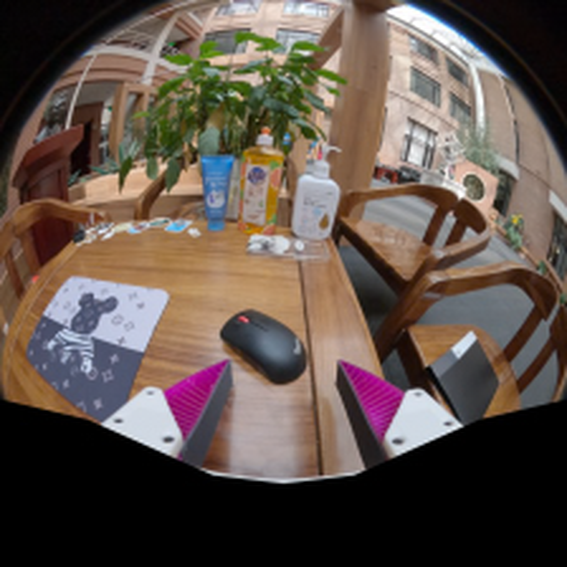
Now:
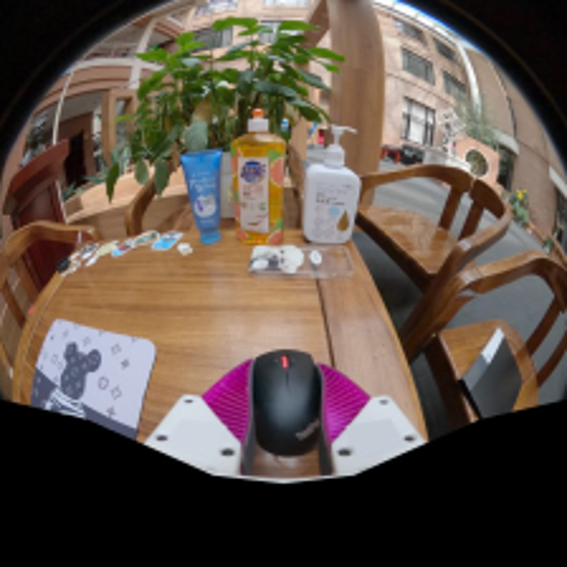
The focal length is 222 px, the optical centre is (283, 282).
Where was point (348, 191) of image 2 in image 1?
[329, 196]
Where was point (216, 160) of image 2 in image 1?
[229, 164]
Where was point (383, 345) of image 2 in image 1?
[346, 308]
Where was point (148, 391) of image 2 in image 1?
[158, 324]
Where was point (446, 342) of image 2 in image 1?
[415, 336]
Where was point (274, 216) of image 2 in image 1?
[270, 213]
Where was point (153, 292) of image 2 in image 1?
[167, 259]
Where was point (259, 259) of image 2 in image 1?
[255, 243]
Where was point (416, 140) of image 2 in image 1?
[416, 163]
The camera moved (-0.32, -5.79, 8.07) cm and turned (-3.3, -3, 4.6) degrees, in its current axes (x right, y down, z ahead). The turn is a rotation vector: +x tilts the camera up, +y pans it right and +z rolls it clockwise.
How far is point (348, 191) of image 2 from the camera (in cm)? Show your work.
Match in image 1: (329, 196)
Lens distortion: too large to triangulate
Depth by eye ≈ 30.6 cm
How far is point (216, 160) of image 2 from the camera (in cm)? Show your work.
Match in image 1: (229, 164)
Lens distortion: too large to triangulate
Depth by eye ≈ 29.8 cm
